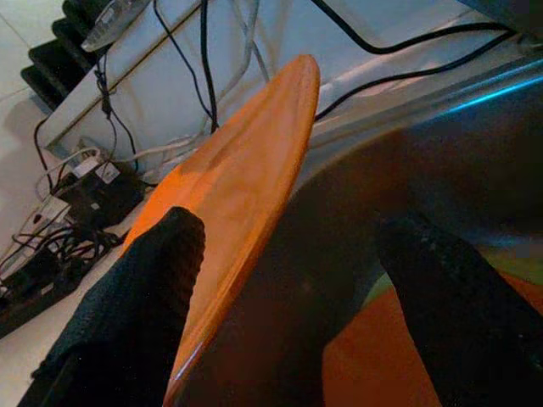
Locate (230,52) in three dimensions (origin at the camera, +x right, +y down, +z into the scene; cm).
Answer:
(-5.1, -18.4, 42.2)

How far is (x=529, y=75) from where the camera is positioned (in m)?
0.261

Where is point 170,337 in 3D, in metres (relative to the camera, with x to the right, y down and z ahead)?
(-0.022, 0.030, 0.074)

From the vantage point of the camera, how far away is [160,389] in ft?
0.229

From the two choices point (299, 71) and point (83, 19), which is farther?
point (83, 19)

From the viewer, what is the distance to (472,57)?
0.320 meters

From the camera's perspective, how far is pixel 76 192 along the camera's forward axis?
64.5 centimetres

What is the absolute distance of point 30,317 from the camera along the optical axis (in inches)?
20.17

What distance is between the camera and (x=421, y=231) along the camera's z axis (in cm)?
8.3

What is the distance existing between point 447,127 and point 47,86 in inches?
30.85

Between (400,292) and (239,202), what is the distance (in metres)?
0.090

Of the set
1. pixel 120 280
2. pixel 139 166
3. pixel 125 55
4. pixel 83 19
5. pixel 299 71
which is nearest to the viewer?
pixel 120 280

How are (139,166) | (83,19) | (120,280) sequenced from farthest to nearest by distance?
1. (139,166)
2. (83,19)
3. (120,280)

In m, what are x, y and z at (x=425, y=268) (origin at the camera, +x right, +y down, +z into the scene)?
(0.035, 0.015, 0.077)

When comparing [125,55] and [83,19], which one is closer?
[125,55]

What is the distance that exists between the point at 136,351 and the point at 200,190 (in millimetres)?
191

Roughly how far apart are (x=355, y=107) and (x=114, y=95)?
1.375ft

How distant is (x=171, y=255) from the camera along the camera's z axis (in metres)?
0.080

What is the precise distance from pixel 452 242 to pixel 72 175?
73.3cm

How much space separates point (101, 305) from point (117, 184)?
67.2cm

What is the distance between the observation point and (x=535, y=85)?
257 mm

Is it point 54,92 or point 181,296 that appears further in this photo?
point 54,92

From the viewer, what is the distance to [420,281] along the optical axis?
0.080 meters
